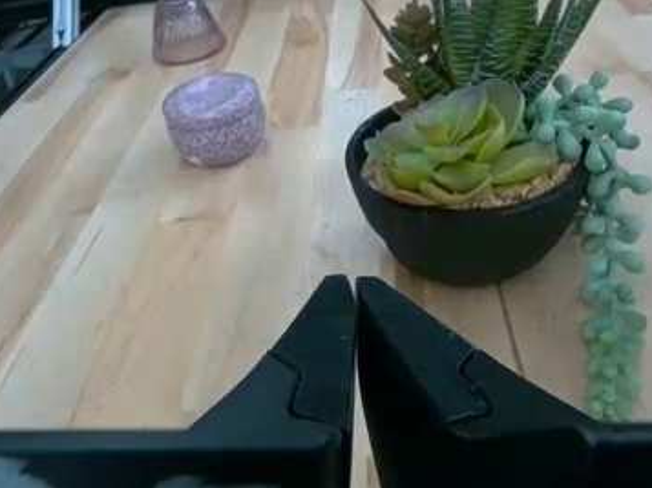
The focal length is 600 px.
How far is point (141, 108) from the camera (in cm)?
46.4
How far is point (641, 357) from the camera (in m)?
0.22
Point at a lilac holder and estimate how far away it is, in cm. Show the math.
Position in the image: (214, 112)
Edges: (169, 133), (262, 107)
Span in pixels = √((262 − 169)² + (133 − 107)²) = 97 px
Physical span ≈ 5.9 cm
Depth = focal length × physical span / span in pixels = 600 × 5.9 / 97 = 36.5 cm
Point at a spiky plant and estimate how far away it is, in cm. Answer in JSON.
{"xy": [506, 42], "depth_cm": 24.4}
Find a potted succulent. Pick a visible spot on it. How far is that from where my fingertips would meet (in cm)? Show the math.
Where the fingertips would meet: at (365, 310), depth ≈ 10.9 cm
Potted succulent: at (483, 163), depth ≈ 22.0 cm
Ahead = object depth − fingertip depth = 22.0 − 10.9 = 11.1 cm
Right of the fingertips ≈ 5.4 cm
Down from the fingertips ≈ -3.5 cm
Straight-line distance = √(ahead² + right² + down²) = √(11.1² + 5.4² + (-3.5)²) = 12.8 cm
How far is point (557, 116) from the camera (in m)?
0.23
